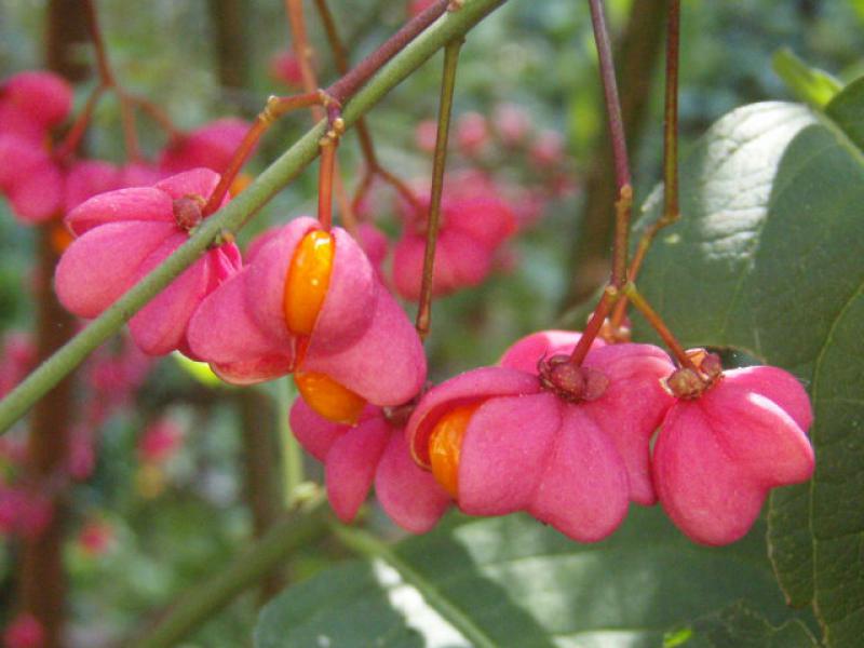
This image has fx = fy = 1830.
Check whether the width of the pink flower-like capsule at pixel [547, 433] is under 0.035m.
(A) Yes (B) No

(A)

